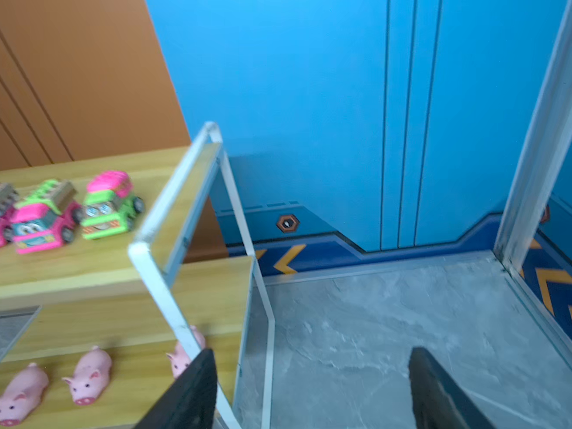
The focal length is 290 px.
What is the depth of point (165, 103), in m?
0.45
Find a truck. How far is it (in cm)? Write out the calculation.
Location: (48, 215)
Edge pixels: (41, 183), (51, 248)
Span in the image = sqrt((51 - 41)^2 + (248 - 183)^2) = 66 px
Physical span ≈ 4.9 cm
Depth = focal length * physical span / span in the image = 290 * 4.9 / 66 = 21.5 cm
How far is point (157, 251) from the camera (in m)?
0.20
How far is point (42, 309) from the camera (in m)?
0.40
